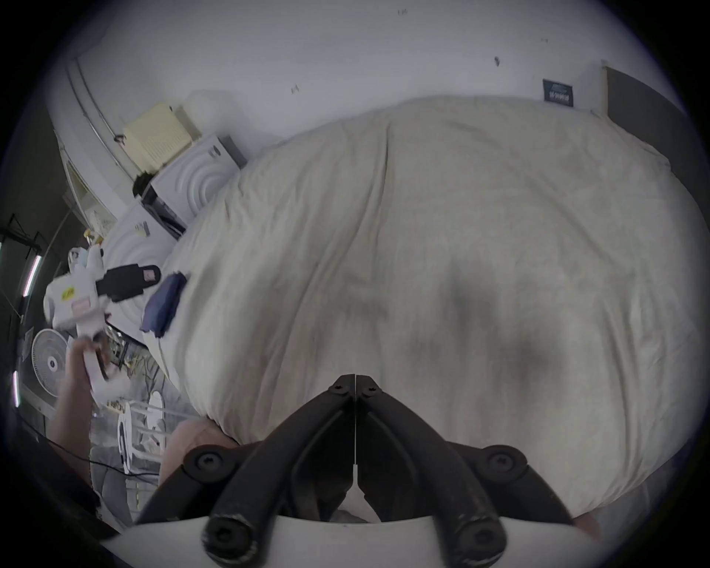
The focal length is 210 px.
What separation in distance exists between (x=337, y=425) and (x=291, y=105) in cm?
133.4

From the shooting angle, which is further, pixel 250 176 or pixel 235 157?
pixel 235 157

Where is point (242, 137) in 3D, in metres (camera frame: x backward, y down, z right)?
(-1.063, -0.993, -0.761)

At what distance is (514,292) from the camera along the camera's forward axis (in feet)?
0.545

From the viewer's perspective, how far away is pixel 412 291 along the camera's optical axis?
0.210 meters

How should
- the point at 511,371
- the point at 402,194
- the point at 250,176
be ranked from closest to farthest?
the point at 511,371, the point at 402,194, the point at 250,176

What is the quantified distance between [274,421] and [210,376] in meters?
0.149

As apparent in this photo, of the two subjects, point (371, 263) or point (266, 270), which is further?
point (266, 270)

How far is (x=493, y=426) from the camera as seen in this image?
119mm

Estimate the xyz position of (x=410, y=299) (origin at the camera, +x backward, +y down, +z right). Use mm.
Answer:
(-206, 15, 56)

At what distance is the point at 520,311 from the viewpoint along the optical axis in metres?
0.155

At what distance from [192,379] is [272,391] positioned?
206 mm

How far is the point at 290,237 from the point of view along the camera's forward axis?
0.335 meters

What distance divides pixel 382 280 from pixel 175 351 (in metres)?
0.441

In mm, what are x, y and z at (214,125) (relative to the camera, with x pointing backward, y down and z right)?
(-976, -1114, -985)

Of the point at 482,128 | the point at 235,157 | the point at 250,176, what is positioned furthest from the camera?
the point at 235,157

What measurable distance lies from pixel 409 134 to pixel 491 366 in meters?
0.500

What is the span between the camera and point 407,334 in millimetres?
189

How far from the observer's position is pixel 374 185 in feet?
1.067

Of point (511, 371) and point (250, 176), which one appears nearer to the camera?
point (511, 371)

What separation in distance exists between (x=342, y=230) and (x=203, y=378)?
0.324m

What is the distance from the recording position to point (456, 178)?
27.0 cm

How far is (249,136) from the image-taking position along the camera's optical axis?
104.9 centimetres
